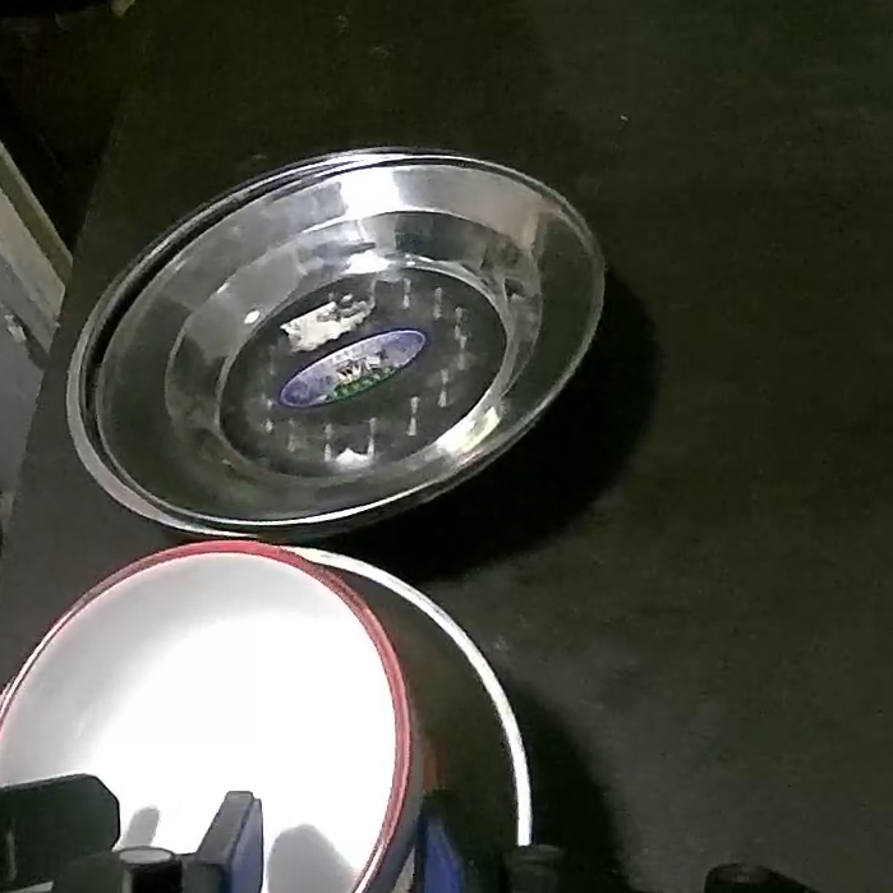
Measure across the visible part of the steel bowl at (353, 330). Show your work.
Actual span ~ 16.4 cm
Opposite edges: (77, 449), (591, 234)
Span in pixels = sqrt((591 - 77)**2 + (449 - 234)**2) = 557 px
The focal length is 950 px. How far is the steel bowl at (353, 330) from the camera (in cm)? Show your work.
Depth = focal length * actual span / span in pixels = 950 * 16.4 / 557 = 28.0 cm
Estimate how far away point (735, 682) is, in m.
0.215
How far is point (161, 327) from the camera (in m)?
0.307
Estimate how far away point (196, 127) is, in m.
0.417
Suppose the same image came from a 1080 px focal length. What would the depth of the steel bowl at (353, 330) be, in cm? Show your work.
Depth = focal length * actual span / span in pixels = 1080 * 16.4 / 557 = 31.8 cm
